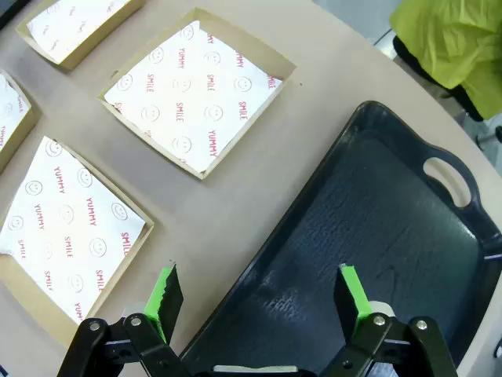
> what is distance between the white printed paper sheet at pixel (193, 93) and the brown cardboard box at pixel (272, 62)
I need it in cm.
8.9 centimeters
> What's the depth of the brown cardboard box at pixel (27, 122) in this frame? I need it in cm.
22.5 centimeters
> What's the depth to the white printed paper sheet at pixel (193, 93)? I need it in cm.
26.8 centimeters
